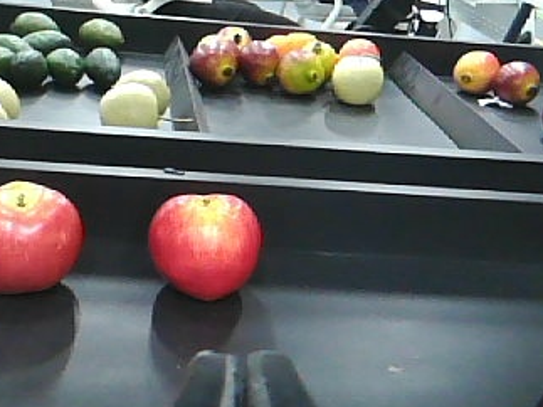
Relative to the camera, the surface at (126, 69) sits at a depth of 147.9 cm.
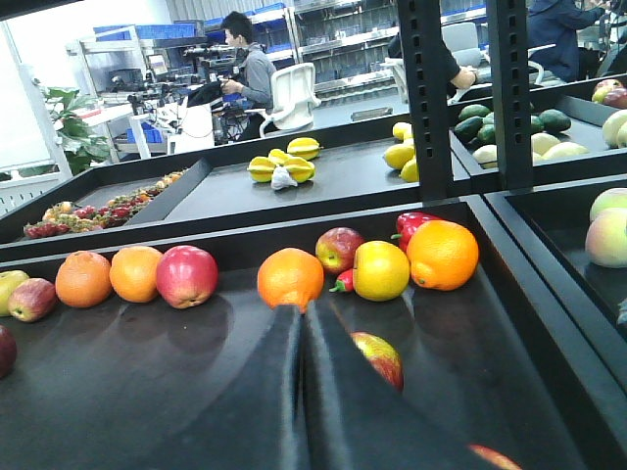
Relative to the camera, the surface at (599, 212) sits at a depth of 69.7 cm.
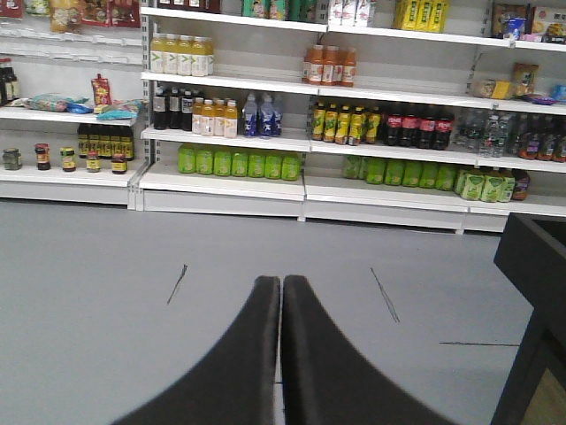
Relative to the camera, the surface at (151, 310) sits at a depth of 163.2 cm.
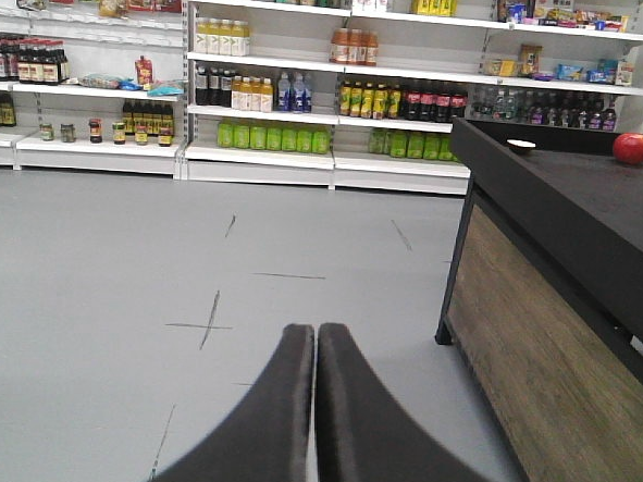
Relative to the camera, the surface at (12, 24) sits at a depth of 324.0 cm.
